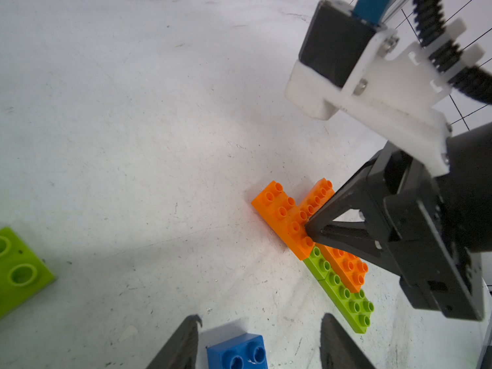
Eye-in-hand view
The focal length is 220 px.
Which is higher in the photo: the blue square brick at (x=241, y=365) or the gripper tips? In the photo, the gripper tips appear higher than the blue square brick at (x=241, y=365).
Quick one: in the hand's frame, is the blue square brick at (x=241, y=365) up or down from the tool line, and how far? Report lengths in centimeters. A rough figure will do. The gripper should go 5 centimeters down.
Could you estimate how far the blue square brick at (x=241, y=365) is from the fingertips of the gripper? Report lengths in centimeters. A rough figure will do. I'd put it at 5 centimeters.
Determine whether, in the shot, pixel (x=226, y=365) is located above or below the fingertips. In the shot, pixel (x=226, y=365) is below the fingertips.
